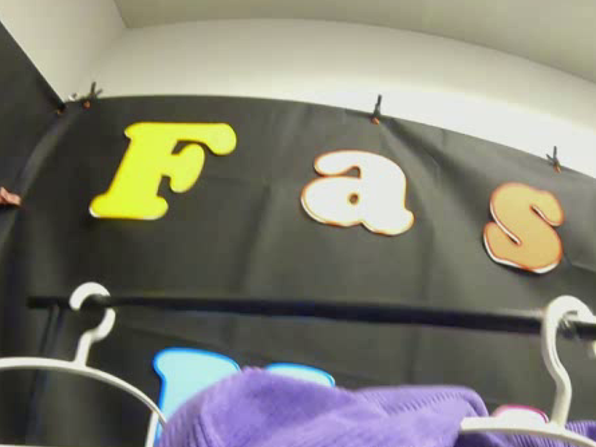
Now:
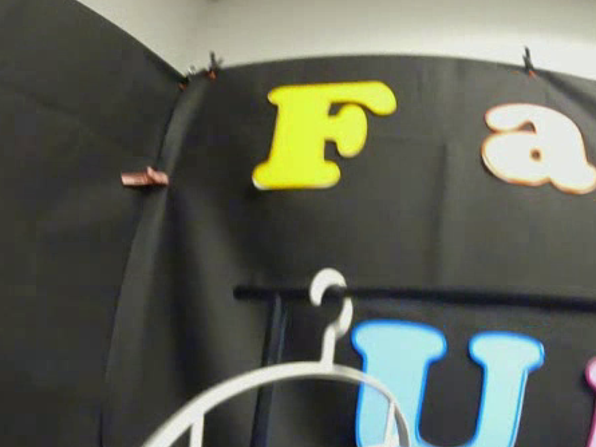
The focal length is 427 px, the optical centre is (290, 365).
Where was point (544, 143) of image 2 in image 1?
[365, 188]
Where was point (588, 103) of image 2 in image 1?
[423, 150]
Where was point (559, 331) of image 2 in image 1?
[349, 363]
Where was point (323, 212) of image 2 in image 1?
[145, 242]
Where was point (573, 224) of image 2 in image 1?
[378, 263]
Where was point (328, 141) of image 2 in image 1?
[164, 176]
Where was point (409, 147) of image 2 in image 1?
[236, 187]
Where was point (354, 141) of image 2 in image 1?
[187, 178]
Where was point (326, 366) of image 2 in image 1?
[78, 364]
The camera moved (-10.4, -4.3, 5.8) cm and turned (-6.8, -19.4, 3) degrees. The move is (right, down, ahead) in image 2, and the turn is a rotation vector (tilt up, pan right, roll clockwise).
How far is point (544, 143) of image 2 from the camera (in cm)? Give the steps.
In image 1: (365, 188)
Lens distortion: too large to triangulate
Estimated depth ≈ 63.8 cm
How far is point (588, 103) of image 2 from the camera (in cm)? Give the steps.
In image 1: (423, 150)
Lens distortion: too large to triangulate
Estimated depth ≈ 60.0 cm
